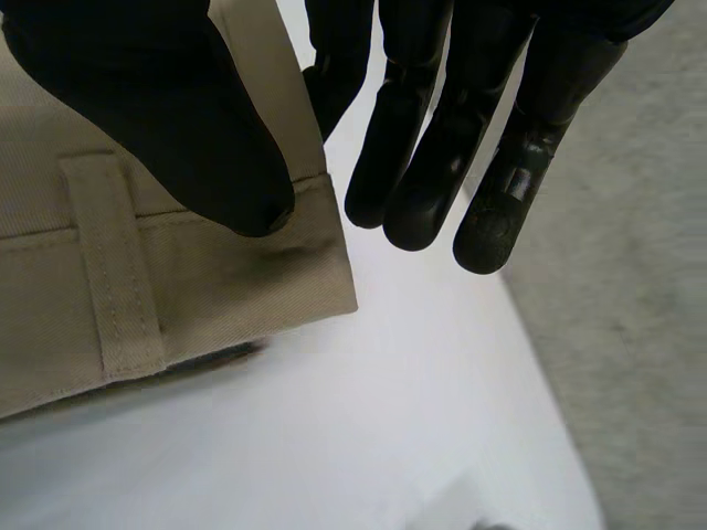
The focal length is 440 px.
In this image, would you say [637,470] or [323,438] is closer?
[323,438]

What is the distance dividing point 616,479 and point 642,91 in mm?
477

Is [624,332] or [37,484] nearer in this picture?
[37,484]

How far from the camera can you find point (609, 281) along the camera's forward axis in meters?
0.528

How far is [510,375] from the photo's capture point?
0.486 metres

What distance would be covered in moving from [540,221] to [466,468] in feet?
1.141

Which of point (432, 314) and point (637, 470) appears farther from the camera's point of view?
point (637, 470)

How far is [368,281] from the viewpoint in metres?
0.331

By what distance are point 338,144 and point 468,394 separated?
249 mm

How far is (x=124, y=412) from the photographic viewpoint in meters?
0.167

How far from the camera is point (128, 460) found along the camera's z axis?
6.37 inches

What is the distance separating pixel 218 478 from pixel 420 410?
17.5 cm

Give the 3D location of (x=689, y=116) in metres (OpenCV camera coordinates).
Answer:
(0.368, -0.157, 0.467)

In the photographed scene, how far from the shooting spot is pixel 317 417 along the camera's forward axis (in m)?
0.243

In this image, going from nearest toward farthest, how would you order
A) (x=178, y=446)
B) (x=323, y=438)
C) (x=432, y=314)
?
(x=178, y=446) < (x=323, y=438) < (x=432, y=314)

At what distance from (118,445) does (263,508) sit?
0.074 meters

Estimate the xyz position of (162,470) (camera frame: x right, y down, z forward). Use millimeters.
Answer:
(-73, 82, 170)

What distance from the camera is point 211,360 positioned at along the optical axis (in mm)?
205

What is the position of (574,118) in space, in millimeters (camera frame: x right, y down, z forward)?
(275, -174, 527)

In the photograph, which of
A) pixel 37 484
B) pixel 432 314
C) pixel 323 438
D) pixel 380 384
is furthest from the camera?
pixel 432 314

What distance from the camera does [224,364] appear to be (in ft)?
0.687

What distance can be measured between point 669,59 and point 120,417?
0.602 meters

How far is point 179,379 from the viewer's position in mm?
189
